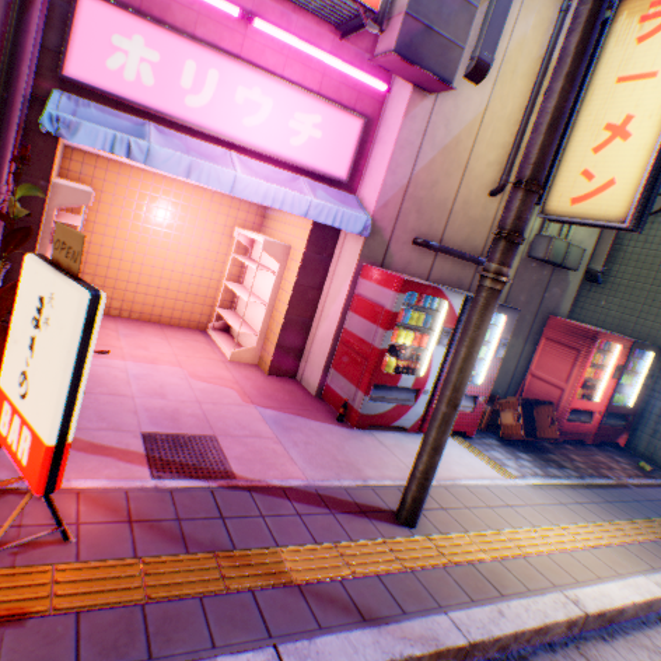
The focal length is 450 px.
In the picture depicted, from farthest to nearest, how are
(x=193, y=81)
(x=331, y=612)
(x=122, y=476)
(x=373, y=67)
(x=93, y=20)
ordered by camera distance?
(x=373, y=67) → (x=193, y=81) → (x=93, y=20) → (x=122, y=476) → (x=331, y=612)

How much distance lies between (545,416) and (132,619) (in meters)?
7.32

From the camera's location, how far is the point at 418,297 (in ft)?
19.9

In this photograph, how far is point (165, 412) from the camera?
15.8 feet

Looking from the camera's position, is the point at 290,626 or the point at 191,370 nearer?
the point at 290,626

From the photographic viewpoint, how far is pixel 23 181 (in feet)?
14.9

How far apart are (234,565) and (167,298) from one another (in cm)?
544

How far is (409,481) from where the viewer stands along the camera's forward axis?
171 inches

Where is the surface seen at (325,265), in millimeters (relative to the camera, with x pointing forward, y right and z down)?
(6847, -101, -1026)

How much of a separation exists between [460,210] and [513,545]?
4511 millimetres

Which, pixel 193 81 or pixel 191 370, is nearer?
pixel 193 81

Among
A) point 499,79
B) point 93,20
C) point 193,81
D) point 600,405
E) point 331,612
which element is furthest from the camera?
point 600,405

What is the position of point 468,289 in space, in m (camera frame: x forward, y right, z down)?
(7.60, 2.22, -0.72)

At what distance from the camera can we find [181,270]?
7588 mm

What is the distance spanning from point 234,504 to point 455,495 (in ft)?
8.72

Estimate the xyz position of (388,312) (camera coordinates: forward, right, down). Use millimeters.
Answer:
(5771, 706, -248)

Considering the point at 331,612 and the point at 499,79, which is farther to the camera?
the point at 499,79

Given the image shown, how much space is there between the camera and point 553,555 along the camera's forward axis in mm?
4782

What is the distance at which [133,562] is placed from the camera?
113 inches

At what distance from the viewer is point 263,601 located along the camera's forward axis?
9.76 ft

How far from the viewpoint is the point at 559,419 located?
8.39 meters

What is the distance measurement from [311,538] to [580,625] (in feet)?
7.56

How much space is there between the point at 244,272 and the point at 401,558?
5546mm
